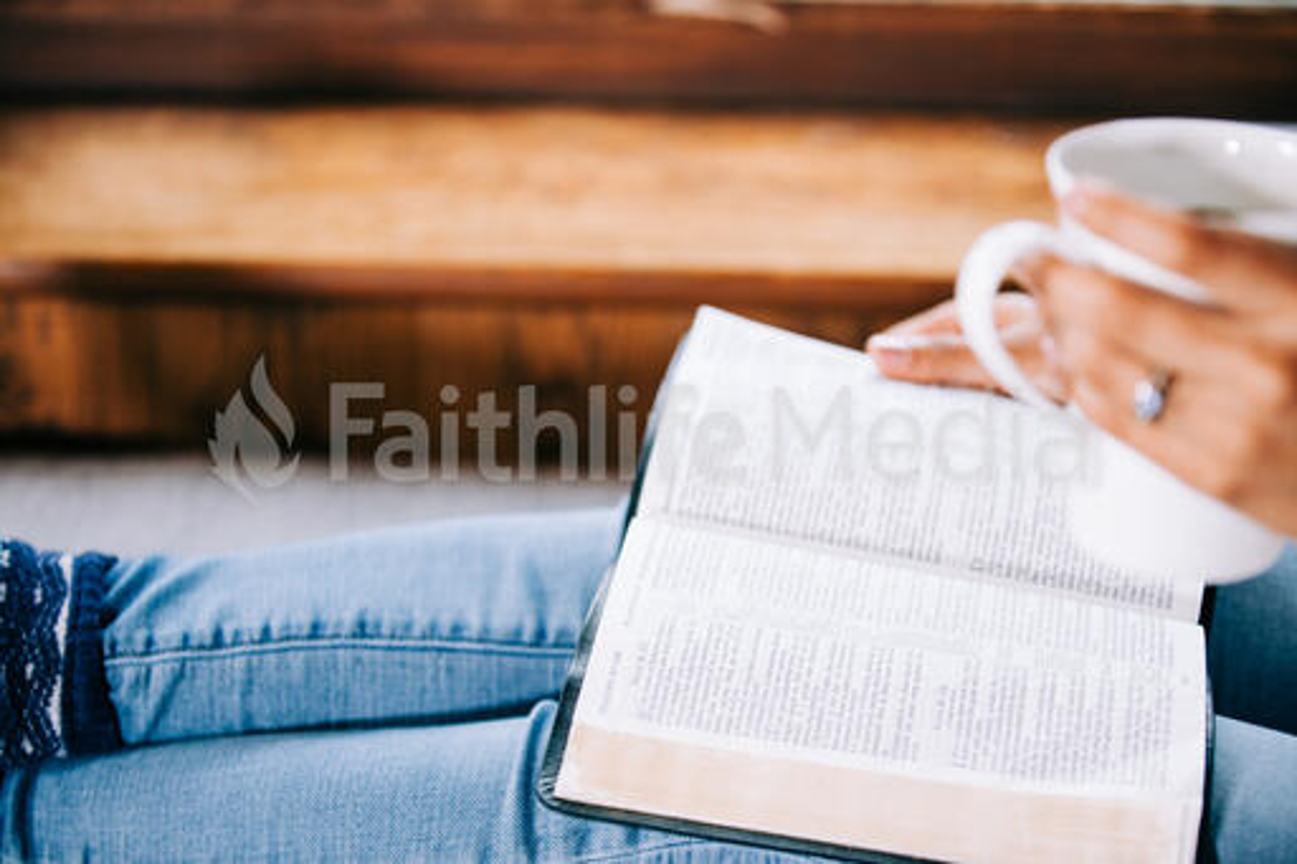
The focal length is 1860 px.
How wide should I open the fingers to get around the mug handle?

Roughly 3.5 centimeters.

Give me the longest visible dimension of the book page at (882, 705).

Roughly 20.8 centimeters.

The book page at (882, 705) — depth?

Roughly 62.5 centimeters.

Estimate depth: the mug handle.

Roughly 55.9 centimeters.

